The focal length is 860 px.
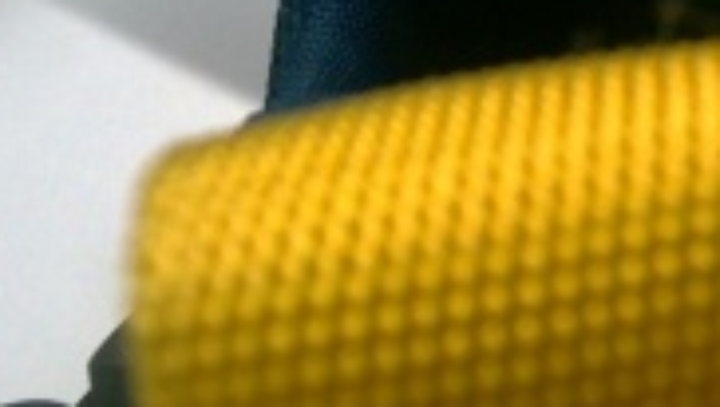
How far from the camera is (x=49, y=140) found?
276 millimetres

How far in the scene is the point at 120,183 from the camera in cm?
25.7

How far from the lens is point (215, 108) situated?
268mm

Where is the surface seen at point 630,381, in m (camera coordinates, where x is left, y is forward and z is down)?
(-0.016, 0.048, 0.010)

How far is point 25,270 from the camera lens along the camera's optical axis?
0.244 metres

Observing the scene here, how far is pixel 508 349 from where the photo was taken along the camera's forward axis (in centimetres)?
4.9

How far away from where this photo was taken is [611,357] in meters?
0.048

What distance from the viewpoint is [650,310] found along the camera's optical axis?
48mm

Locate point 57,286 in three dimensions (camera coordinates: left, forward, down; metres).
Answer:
(0.075, 0.238, 0.021)

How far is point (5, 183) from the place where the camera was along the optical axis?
0.878 feet

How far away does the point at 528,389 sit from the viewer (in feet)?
0.161

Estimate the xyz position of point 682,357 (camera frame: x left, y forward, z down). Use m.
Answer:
(-0.019, 0.048, 0.009)
